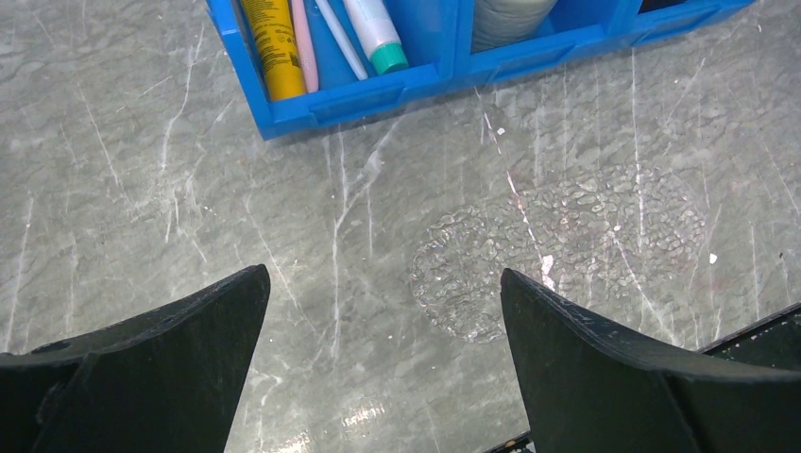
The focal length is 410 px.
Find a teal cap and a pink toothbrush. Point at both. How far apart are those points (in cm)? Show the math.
Teal cap: pixel (389, 59), depth ≈ 32.8 cm
Pink toothbrush: pixel (303, 48), depth ≈ 34.0 cm
Gap in the image plane ≈ 7.4 cm
Depth gap = 34.0 − 32.8 = 1.2 cm
Total distance = √(gap in the image plane² + depth gap²) = √(7.4² + 1.2²) = 7.5 cm
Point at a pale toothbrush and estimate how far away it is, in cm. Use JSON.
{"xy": [341, 42], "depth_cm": 34.5}
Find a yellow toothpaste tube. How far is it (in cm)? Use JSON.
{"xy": [271, 48], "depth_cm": 31.9}
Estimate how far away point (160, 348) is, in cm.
8.4
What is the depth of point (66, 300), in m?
0.303
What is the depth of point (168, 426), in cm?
8.7
